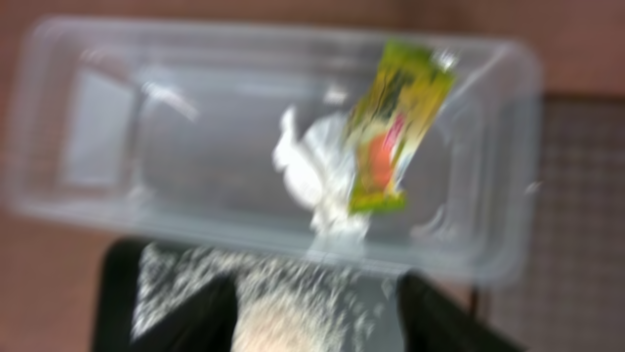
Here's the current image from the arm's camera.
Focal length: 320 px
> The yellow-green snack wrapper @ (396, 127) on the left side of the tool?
No.
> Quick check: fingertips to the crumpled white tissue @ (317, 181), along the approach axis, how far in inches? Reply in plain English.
Roughly 5.4 inches ahead of the tips.
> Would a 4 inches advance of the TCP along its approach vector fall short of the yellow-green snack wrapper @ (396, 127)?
Yes.
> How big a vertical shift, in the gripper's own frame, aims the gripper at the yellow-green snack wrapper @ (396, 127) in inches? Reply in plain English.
Should be 0.2 inches up.
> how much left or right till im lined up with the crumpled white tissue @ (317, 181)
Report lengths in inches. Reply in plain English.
Best guess: 0.1 inches to the right.
